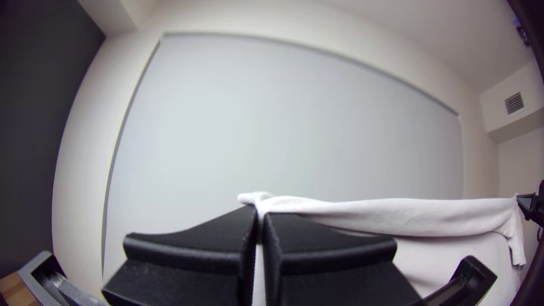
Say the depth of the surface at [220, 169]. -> 27.9 inches
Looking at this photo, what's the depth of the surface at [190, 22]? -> 34.3 inches
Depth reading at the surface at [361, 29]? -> 33.9 inches
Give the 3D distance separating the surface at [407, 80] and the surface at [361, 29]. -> 15.7 inches
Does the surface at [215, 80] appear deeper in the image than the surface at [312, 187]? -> Yep
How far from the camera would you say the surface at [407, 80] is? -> 30.8 inches
